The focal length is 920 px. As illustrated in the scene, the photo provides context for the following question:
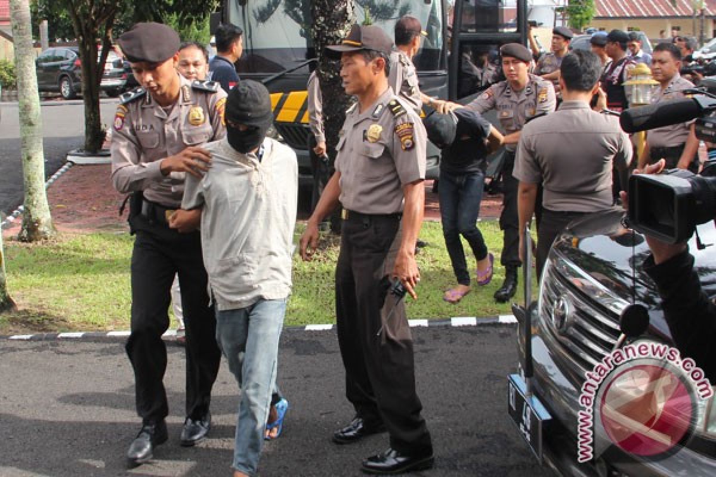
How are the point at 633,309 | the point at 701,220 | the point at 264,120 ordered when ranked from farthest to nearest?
the point at 264,120 > the point at 633,309 > the point at 701,220

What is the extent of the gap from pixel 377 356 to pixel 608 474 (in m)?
1.37

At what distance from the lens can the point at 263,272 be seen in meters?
4.03

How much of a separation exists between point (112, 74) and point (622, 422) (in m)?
28.9

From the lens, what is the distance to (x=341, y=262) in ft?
14.5

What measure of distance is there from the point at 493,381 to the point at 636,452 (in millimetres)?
2450

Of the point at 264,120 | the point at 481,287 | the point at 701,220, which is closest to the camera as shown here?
the point at 701,220

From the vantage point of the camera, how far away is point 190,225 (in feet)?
13.4

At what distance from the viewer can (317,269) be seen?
8.09 m

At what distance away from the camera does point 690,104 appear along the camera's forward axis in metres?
2.82

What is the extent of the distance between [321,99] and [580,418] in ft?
18.6

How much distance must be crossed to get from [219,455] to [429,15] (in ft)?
23.2

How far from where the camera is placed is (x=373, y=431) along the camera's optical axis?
467 centimetres

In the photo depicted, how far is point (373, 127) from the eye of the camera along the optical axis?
415cm

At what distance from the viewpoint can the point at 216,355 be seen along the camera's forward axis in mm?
4637

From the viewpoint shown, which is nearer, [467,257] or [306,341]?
[306,341]

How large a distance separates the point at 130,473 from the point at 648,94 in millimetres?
6534

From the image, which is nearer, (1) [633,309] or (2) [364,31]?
(1) [633,309]

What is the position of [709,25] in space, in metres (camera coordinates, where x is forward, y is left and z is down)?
(65.94, -25.12, -15.26)

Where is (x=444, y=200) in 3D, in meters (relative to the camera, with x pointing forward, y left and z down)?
(7.04, -0.66, -0.29)

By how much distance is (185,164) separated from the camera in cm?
401

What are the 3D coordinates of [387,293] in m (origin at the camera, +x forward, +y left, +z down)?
(4.15, -0.13, 0.25)

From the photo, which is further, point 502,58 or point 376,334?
point 502,58
